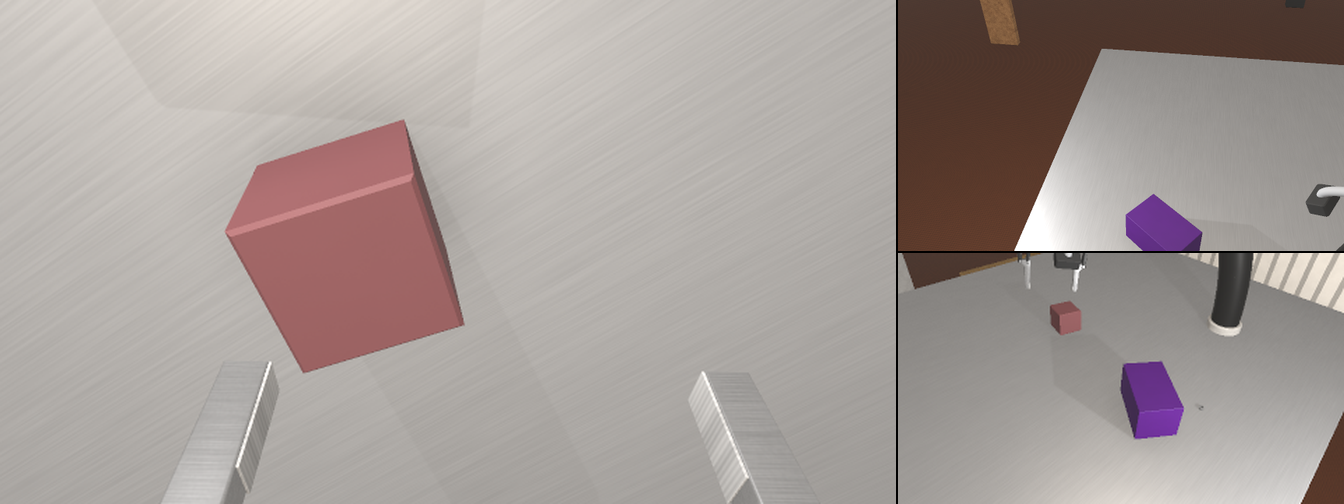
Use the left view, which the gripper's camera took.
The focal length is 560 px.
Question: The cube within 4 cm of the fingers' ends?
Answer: nope

